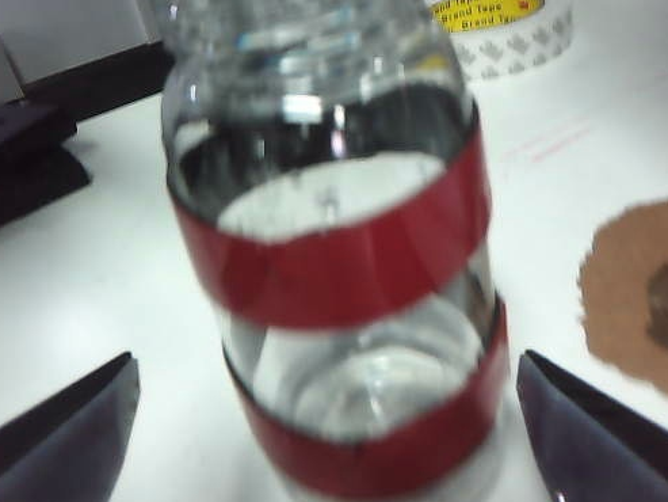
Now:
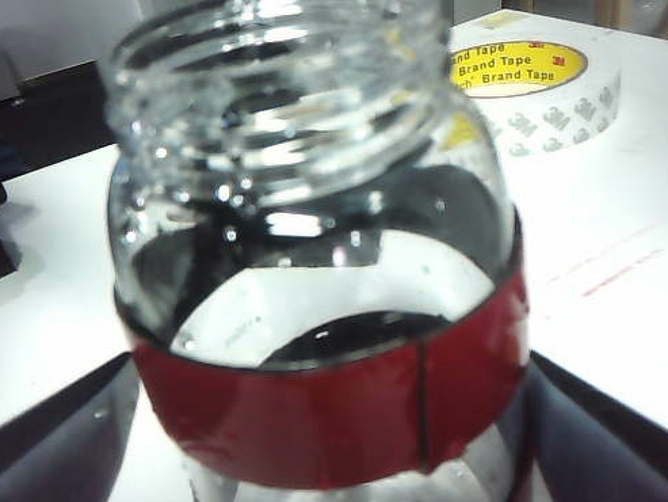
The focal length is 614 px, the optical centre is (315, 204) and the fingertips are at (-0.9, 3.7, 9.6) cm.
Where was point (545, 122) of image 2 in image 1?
[509, 48]
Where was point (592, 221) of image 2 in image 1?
[544, 115]
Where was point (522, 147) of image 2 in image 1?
[491, 69]
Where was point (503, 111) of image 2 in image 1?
[475, 40]
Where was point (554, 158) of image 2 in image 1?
[518, 76]
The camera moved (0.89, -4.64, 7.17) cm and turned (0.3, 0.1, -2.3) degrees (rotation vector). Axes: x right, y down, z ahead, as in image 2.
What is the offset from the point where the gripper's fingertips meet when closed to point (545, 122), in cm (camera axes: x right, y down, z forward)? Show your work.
Match in image 1: (509, 48)
Lens distortion: small
Corrected for the turn = (509, 48) rotated by (-0.3, -0.1, 2.3) degrees = (514, 59)
Shift in y = 59 - 122 = -63 px
Pixels from centre = 59 - 204 = -145 px
Depth = (focal length * move down - pixels from centre * move ahead) / shift = (614 * (-4.64) - (-145) * 7.17) / (-63) = (-2848.96 - (-1039.65)) / (-63) = -1809.31 / (-63) = 28.7 cm
Right of the camera = (x - centre x) * depth / focal length = (545 - 315) * 28.7 / 614 = 10.8 cm
Down from the camera = (y - centre y) * depth / focal length = (122 - 204) * 28.7 / 614 = -3.8 cm
From the fingertips = (right, down, depth) - fingertips = (10.8, -3.8, 28.7) - (-0.9, 3.7, 9.6) = (11.7, -7.5, 19.1) cm
Is that point where the fingertips would close? no
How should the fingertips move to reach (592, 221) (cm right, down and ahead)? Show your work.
Match in image 1: (544, 115)
Lens distortion: small
Corrected for the turn = (544, 115) rotated by (-0.3, -0.1, 2.3) degrees = (546, 128)
Shift in y = 128 - 221 = -93 px
Pixels from centre = 128 - 204 = -76 px
Depth = (focal length * move down - pixels from centre * move ahead) / shift = (614 * (-4.64) - (-76) * 7.17) / (-93) = (-2848.96 - (-544.92)) / (-93) = -2304.04 / (-93) = 24.8 cm
Right of the camera = (x - centre x) * depth / focal length = (592 - 315) * 24.8 / 614 = 11.2 cm
Down from the camera = (y - centre y) * depth / focal length = (221 - 204) * 24.8 / 614 = 0.7 cm
From the fingertips = (right, down, depth) - fingertips = (11.2, 0.7, 24.8) - (-0.9, 3.7, 9.6) = (12.1, -3.0, 15.2) cm
Is that point where the fingertips would close? no
